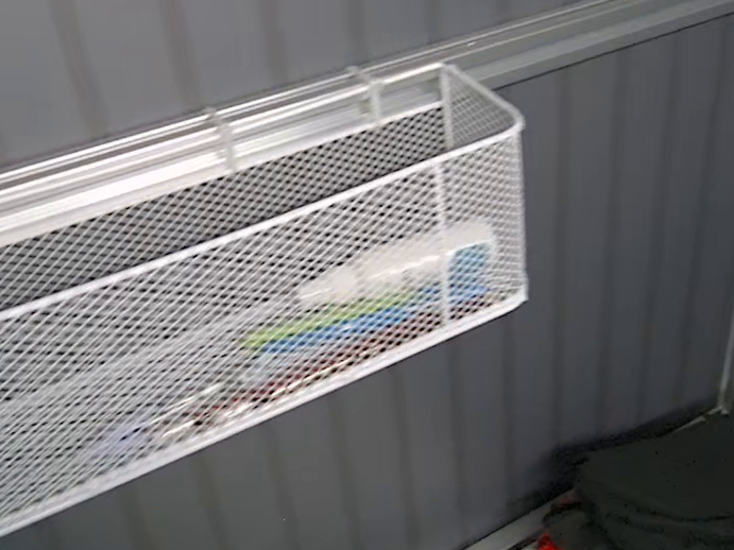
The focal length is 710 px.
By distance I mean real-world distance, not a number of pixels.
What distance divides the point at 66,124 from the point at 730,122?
0.56 meters

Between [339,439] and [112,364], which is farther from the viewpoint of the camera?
[339,439]

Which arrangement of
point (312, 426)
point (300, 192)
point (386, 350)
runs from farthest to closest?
point (312, 426) > point (300, 192) > point (386, 350)

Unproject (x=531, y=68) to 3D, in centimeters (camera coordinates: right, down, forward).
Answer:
(11.7, -13.8, 51.7)

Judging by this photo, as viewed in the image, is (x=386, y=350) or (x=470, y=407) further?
(x=470, y=407)

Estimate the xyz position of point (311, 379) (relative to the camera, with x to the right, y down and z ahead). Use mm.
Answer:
(-31, 53, 386)

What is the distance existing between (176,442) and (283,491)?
0.808ft

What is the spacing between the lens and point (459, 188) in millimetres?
388

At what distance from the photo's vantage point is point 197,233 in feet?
1.39

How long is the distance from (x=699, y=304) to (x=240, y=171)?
1.778ft

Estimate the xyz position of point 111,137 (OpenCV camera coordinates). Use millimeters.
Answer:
(-149, -74, 407)

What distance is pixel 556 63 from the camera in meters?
0.53

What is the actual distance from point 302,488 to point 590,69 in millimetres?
390

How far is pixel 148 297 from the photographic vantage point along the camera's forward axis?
348mm

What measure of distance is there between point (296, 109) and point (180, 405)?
0.575ft

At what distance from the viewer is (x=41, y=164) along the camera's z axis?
39.0cm

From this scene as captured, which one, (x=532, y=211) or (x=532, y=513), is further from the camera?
(x=532, y=513)

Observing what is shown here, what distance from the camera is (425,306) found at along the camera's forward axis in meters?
0.41

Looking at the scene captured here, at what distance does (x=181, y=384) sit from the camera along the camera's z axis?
373 millimetres

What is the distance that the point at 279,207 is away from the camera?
44.3 centimetres

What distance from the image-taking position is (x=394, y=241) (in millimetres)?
408

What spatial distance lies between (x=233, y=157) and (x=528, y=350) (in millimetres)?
355

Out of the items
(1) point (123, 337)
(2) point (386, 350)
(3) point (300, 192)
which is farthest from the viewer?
(3) point (300, 192)
